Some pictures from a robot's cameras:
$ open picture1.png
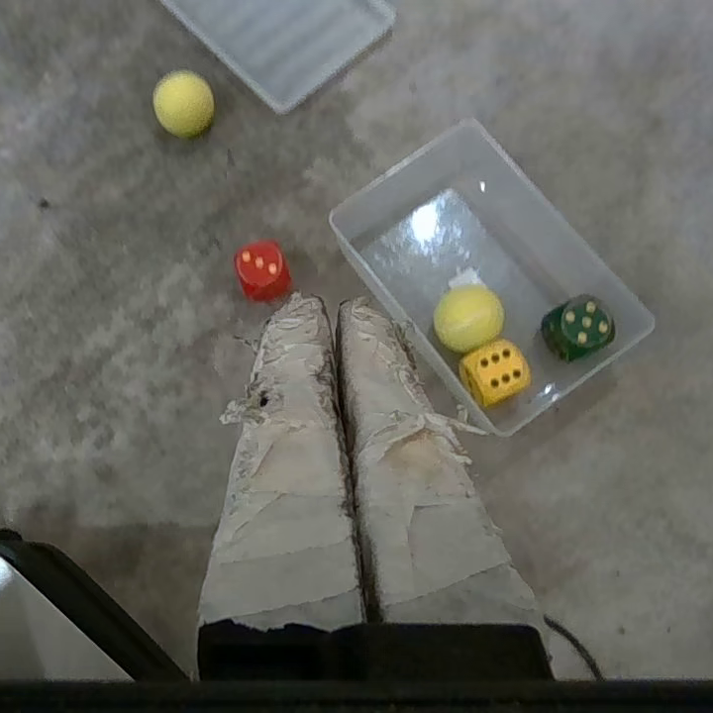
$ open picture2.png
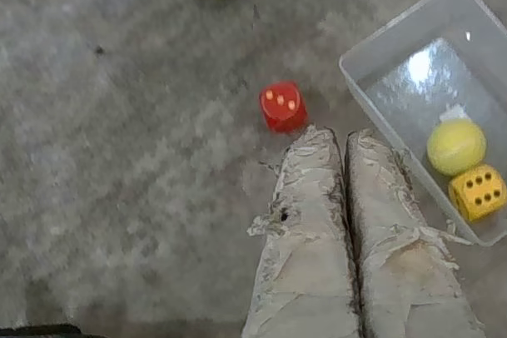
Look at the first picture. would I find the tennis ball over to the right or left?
Right.
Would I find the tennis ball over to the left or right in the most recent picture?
Right.
